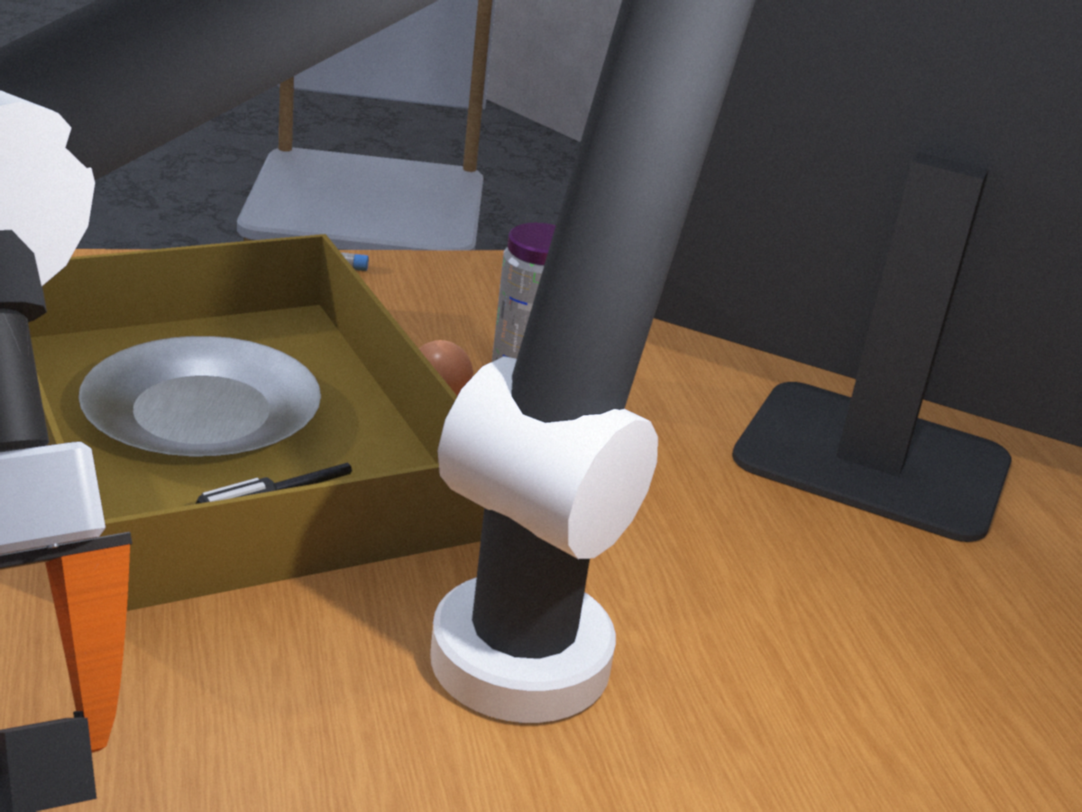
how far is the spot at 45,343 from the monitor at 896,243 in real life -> 73.2 centimetres
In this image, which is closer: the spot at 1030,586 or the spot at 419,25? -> the spot at 1030,586
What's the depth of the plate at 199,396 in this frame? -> 122.2 centimetres
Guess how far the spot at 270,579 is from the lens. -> 102.9 centimetres
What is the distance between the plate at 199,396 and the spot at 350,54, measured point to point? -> 179.8 centimetres
